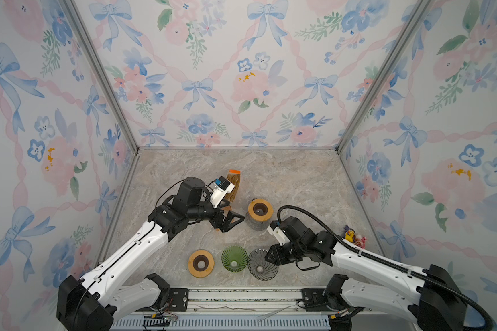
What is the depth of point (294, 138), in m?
1.243
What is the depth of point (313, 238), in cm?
64.6
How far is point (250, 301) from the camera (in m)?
0.768
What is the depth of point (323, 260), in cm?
58.9
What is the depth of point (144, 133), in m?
1.198
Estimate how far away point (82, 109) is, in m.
0.826
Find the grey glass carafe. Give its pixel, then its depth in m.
(256, 225), 0.897 m
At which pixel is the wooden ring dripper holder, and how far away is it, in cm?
(265, 217), 85.4 cm
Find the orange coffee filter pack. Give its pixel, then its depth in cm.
(233, 176), 101.0 cm
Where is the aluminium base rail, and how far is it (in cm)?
(206, 309), 74.1 cm
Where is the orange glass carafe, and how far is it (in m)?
(226, 210), 0.641 m
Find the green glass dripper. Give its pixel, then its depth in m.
(234, 259), 0.832 m
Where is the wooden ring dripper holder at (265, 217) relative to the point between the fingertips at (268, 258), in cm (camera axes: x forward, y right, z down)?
5.5, 0.1, -14.2
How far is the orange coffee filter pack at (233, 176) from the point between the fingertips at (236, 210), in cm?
30.8
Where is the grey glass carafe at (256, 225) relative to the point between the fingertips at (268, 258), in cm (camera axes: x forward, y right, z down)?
9.8, -3.1, -10.0
